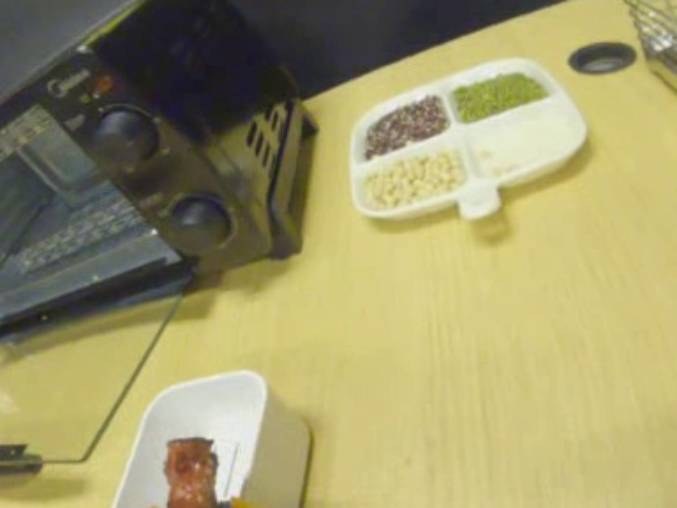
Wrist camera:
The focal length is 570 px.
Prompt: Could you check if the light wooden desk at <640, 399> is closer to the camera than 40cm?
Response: Yes

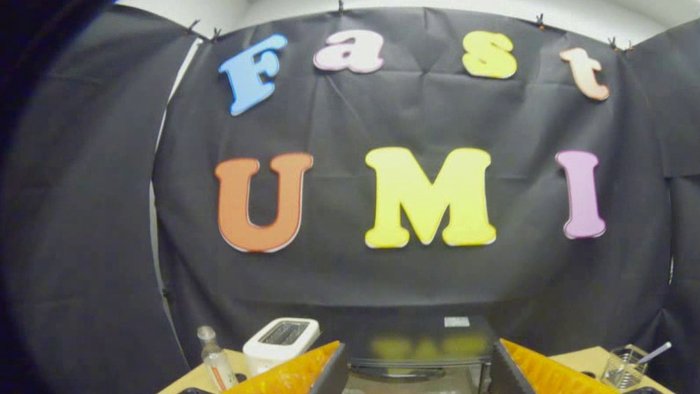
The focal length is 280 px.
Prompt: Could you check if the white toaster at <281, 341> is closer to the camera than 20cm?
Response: No

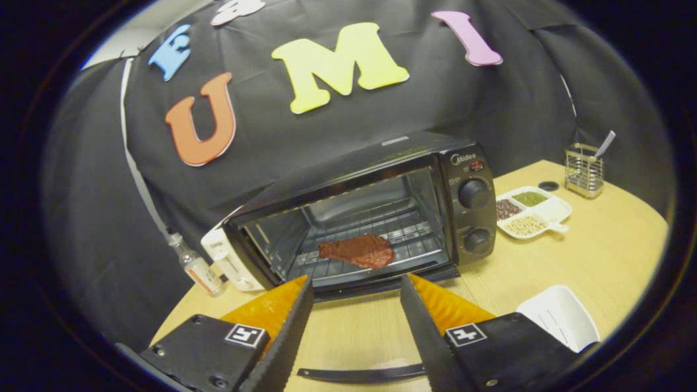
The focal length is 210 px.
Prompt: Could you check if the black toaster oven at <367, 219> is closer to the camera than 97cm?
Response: Yes

